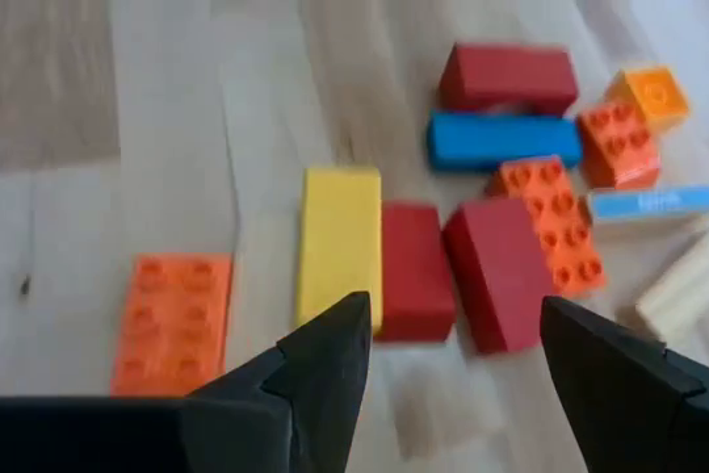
1. Of the two ends of the x-interval covering the blue block located at (474, 142) and the yellow brick located at (340, 262), which, left or right, is set by the yellow brick located at (340, 262)?
left
2. If the yellow brick located at (340, 262) and the blue block located at (474, 142) were accidentally swapped, on which side of the yellow brick located at (340, 262) would the blue block located at (474, 142) then be, right or left?
left
3. Which of the blue block located at (474, 142) or the yellow brick located at (340, 262) has the larger y coordinate if y increases upward in the image?
the blue block
4. Suppose a haze effect is added that grows stronger toward the top of the picture; which of the blue block located at (474, 142) or the yellow brick located at (340, 262) looks hazier?
the blue block
